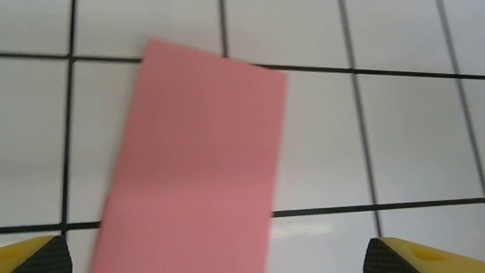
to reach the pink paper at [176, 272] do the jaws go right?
No.

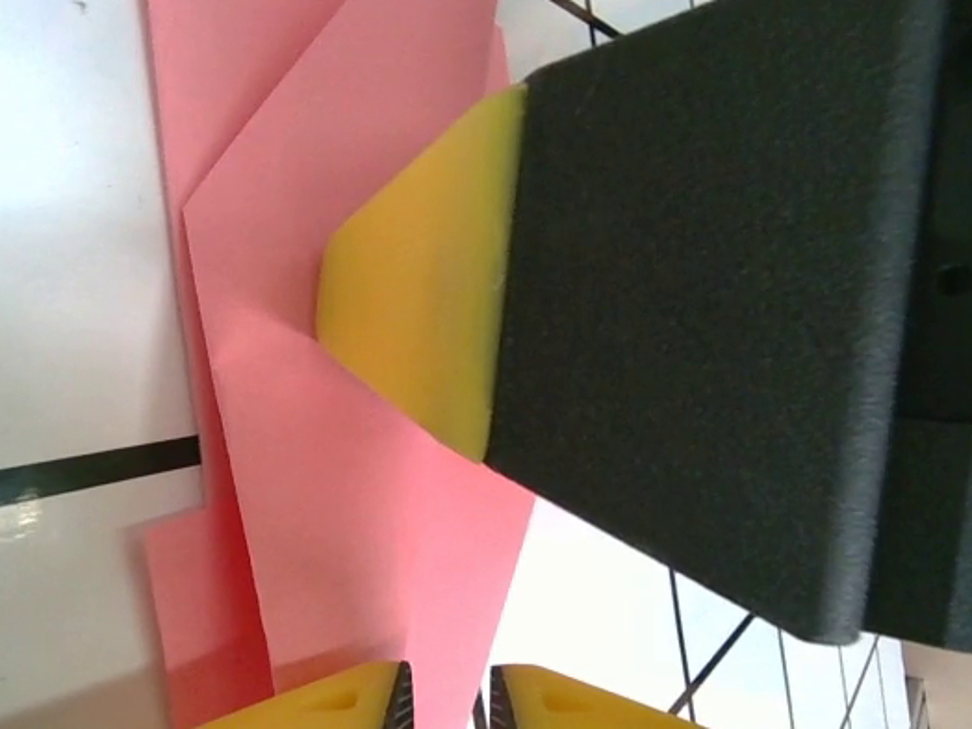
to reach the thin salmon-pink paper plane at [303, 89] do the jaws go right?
No.

